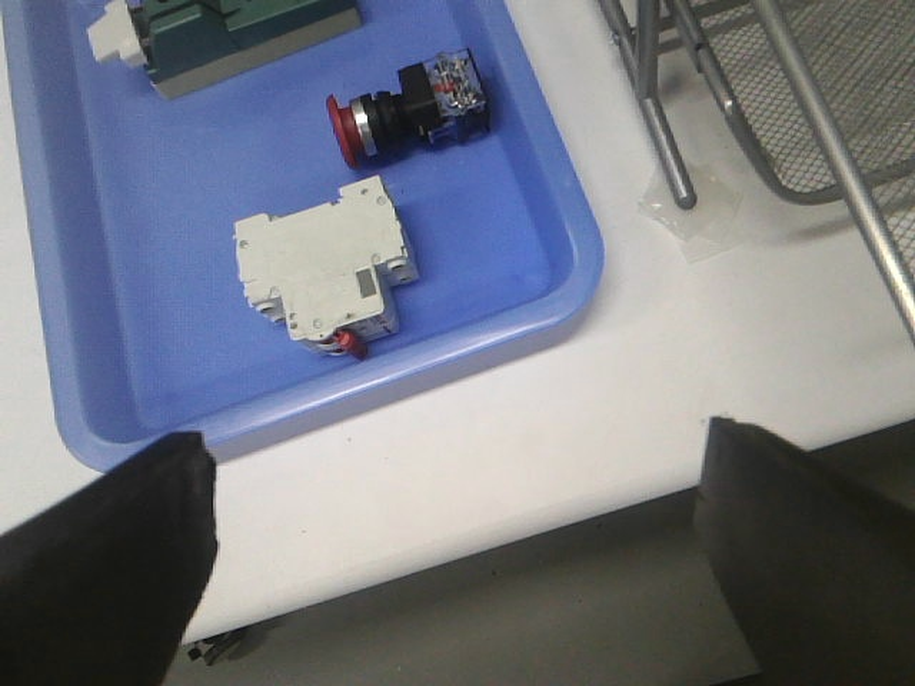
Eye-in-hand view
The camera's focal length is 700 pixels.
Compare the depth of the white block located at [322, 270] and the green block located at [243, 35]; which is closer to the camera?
white block
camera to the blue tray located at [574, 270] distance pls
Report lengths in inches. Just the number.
12.1
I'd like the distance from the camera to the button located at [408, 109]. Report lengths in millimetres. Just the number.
341
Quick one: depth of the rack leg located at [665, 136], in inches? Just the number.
13.1
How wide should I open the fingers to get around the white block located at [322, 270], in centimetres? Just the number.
7.6
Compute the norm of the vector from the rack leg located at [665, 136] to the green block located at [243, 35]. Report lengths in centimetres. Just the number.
22.2
